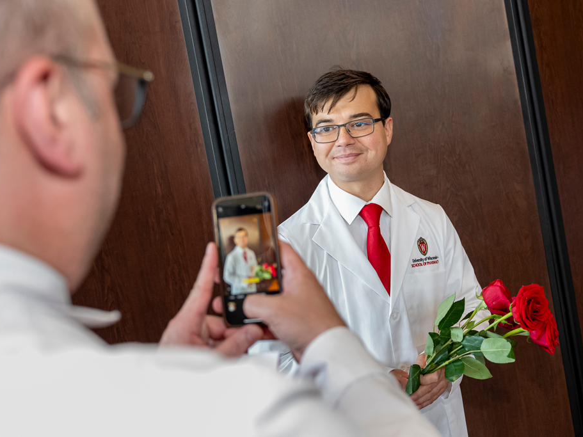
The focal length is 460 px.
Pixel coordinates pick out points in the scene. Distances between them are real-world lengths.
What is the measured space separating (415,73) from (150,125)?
100cm

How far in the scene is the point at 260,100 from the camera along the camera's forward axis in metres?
1.63

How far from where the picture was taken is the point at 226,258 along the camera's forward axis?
763 millimetres

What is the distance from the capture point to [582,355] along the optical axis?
78.6 inches

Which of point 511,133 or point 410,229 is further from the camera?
point 511,133

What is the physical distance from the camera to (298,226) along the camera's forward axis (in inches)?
60.4

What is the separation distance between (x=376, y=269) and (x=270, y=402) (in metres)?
1.19

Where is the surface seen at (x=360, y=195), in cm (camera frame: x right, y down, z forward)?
(23, -8, 156)

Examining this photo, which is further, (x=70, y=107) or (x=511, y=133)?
(x=511, y=133)

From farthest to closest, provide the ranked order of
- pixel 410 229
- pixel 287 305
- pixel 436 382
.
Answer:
pixel 410 229, pixel 436 382, pixel 287 305

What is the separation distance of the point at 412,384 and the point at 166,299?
2.66 feet

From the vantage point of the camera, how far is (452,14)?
70.8 inches

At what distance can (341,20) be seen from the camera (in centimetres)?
170

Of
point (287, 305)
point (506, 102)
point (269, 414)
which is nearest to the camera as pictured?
point (269, 414)

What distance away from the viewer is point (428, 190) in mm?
1819

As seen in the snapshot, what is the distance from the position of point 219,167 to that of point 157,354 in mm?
1274

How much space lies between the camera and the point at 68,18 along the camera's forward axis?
46 centimetres

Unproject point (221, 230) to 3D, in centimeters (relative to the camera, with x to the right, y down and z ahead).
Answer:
(-12, 2, 78)

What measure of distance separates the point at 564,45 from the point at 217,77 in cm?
148

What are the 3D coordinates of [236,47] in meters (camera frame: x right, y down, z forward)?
(-0.19, -0.59, 1.60)

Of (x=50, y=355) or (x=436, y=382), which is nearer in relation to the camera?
(x=50, y=355)

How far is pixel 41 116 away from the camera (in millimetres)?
405

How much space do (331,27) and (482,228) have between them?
98 cm
